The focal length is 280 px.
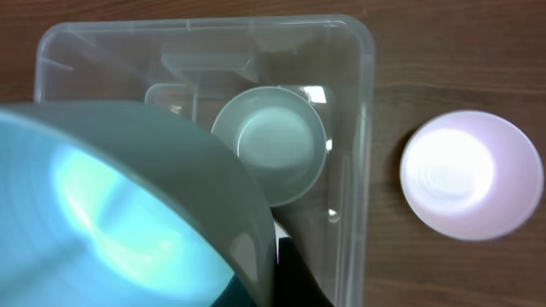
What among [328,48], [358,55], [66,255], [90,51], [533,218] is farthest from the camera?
[533,218]

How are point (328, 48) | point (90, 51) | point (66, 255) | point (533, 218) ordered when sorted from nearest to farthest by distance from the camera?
point (66, 255)
point (328, 48)
point (90, 51)
point (533, 218)

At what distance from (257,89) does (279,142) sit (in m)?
0.071

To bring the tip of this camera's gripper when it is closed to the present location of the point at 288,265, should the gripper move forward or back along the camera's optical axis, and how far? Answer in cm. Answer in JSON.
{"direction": "back", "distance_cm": 2.4}

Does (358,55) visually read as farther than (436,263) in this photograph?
No

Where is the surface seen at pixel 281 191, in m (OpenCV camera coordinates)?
(0.012, 0.046, 0.325)

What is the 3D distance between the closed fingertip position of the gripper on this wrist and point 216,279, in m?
0.042

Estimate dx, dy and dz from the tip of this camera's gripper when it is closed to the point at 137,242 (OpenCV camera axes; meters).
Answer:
(-0.062, 0.007, 0.034)

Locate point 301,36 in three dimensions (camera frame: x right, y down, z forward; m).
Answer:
(0.024, -0.091, 0.216)

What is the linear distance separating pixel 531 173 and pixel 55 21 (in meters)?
0.612

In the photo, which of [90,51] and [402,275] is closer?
[90,51]

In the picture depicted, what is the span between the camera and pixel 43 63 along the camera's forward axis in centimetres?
23.8

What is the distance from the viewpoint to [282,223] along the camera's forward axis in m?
0.331

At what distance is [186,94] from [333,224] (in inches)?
9.51

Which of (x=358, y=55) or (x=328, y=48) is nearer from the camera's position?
(x=358, y=55)

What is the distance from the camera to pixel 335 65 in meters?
0.250

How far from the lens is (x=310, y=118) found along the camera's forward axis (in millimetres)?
314

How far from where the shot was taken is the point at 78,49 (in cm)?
25.4

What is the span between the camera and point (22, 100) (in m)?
0.399

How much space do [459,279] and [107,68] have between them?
44.0 centimetres

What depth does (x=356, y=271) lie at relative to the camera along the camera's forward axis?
19.0 centimetres

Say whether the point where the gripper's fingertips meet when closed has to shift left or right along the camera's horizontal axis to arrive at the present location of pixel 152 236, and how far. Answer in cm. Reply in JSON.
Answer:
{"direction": "left", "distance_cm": 5.5}

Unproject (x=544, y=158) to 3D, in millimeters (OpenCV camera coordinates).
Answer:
(289, 6, 290)

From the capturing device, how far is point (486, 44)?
30.3 cm

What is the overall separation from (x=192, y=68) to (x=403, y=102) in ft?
0.778

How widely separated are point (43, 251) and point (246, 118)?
0.763ft

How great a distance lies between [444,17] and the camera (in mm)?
311
